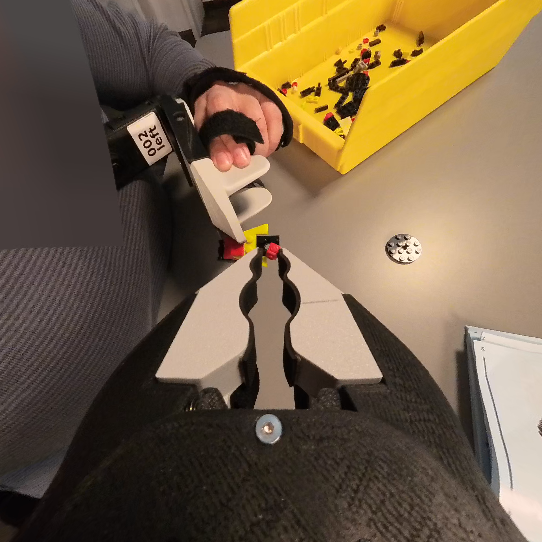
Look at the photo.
Q1. Which one is deeper in the image, the spot at pixel (x=454, y=374) or the spot at pixel (x=323, y=502)?
A1. spot at pixel (x=454, y=374)

Q2. Estimate how far from the lens the spot at pixel (x=367, y=178) is. In centimeters, please. Just the number.
A2. 27.0

Q3. Please report the distance between the lens and the spot at pixel (x=432, y=6). In centimeters, please. Just the number.
A3. 31.7

Q4. Based on this photo, what's the distance between the spot at pixel (x=454, y=374) and the spot at pixel (x=323, y=502) in centimeters? Just the number.
A4. 21.3

Q5. What's the distance from my viewpoint to the spot at pixel (x=63, y=389) in centimeters? Just the number.
A5. 16.6

Q6. Is the spot at pixel (x=384, y=360) more than 5 centimetres from where the picture was taken? (Y/N)
A6. Y.

Q7. The spot at pixel (x=495, y=148) is how far from the spot at pixel (x=367, y=178) in centimeters? Just the number.
A7. 14.5

Q8. What is the depth value of the spot at pixel (x=495, y=148) in centimeters? Just the number.
A8. 25.9

